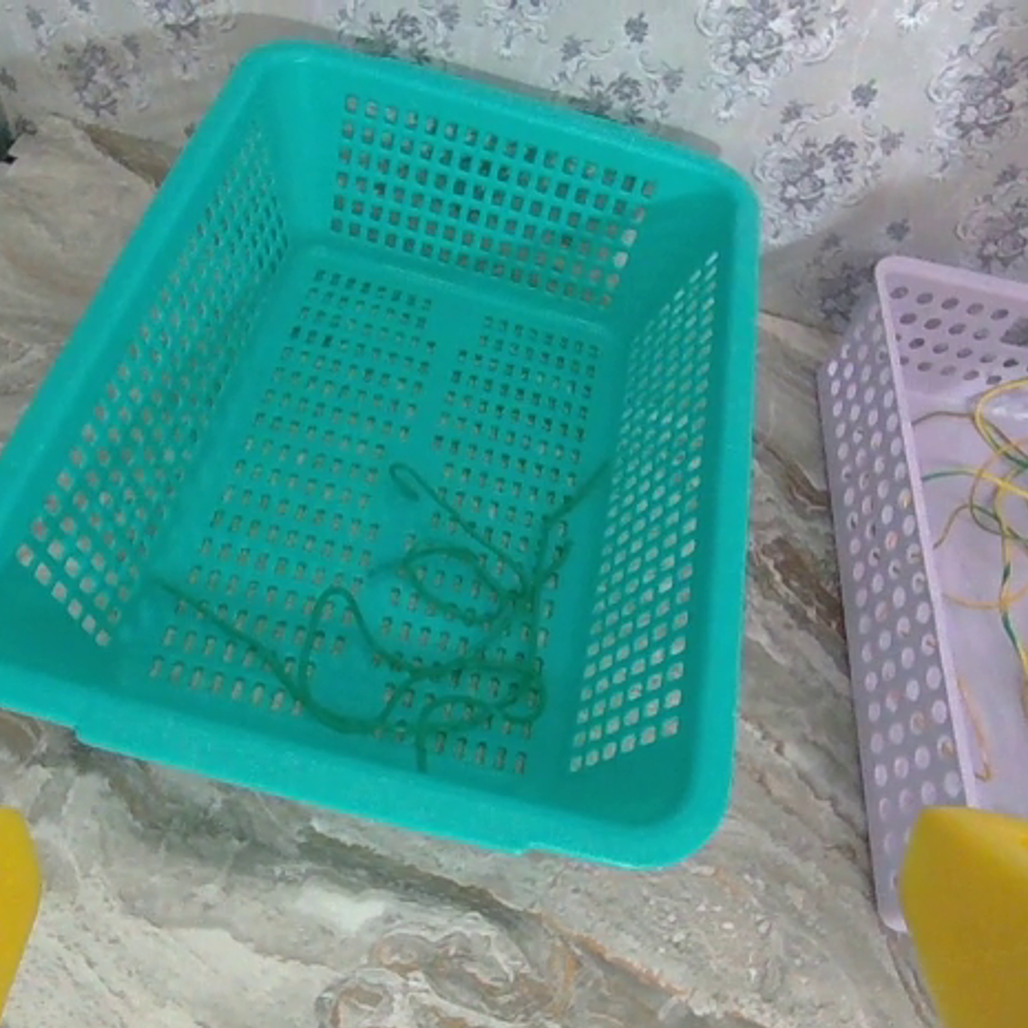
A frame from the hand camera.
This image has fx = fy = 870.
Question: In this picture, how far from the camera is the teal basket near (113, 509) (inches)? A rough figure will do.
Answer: 14 in

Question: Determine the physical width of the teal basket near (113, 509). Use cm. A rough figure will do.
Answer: 26 cm

